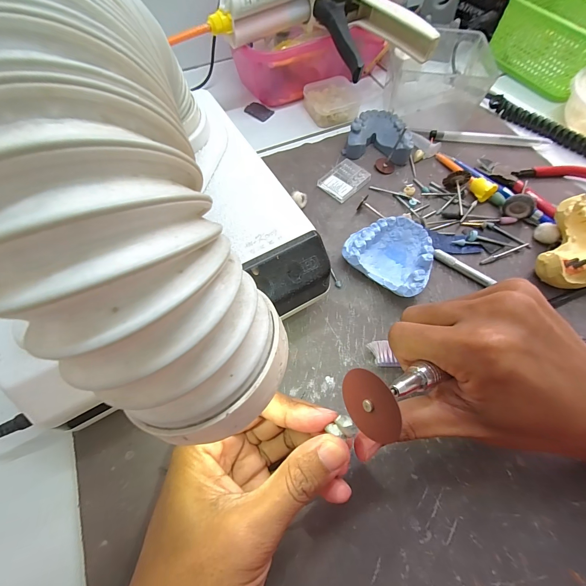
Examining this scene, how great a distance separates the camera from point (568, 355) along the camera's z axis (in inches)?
5.42

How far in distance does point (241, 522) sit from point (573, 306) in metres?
0.290

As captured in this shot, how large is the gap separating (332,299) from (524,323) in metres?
0.134

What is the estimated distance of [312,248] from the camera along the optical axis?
0.191 m

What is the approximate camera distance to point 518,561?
0.566 ft

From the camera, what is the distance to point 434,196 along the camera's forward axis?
295 mm

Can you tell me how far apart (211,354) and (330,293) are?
0.575ft

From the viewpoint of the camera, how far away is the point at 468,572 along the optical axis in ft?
0.560

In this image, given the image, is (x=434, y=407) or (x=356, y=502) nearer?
(x=434, y=407)

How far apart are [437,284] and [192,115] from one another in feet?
0.748

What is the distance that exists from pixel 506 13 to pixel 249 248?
0.462 meters

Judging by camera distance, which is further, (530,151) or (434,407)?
(530,151)

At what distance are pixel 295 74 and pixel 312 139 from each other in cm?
8.6

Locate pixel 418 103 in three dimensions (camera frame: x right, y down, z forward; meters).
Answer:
(0.147, -0.223, 0.350)

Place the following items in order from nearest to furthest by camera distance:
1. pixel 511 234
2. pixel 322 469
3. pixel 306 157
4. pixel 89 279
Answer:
pixel 89 279 → pixel 322 469 → pixel 511 234 → pixel 306 157

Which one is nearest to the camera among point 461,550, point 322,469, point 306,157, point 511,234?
point 322,469

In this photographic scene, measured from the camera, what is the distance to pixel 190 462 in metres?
0.144

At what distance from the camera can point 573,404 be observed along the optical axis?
0.133 metres

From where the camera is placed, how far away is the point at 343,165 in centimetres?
30.4

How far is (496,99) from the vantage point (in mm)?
346

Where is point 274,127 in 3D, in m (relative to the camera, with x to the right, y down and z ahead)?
(-0.022, -0.194, 0.348)

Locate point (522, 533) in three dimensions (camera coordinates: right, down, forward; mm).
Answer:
(138, 144, 179)

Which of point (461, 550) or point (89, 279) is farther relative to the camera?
point (461, 550)
